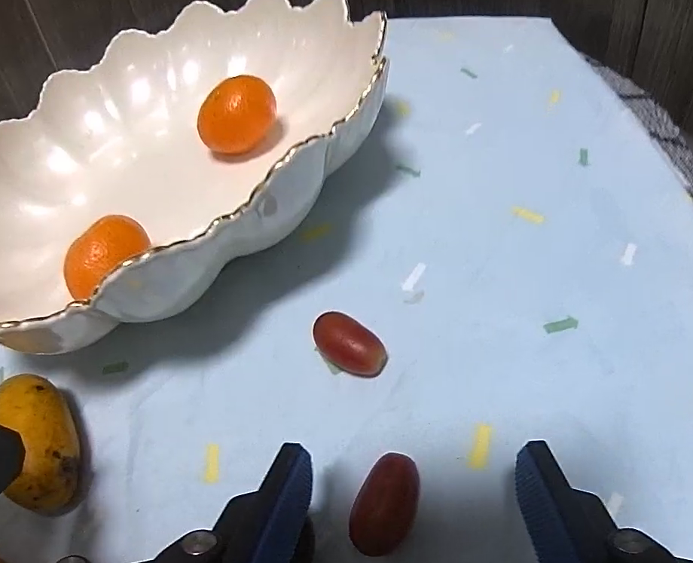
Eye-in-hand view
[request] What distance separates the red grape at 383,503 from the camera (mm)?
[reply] 124 millimetres
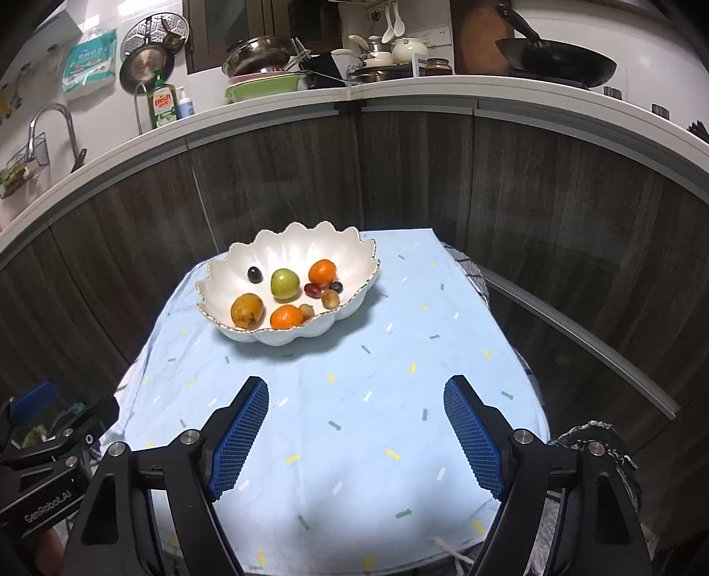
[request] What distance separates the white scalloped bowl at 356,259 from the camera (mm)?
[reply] 460 millimetres
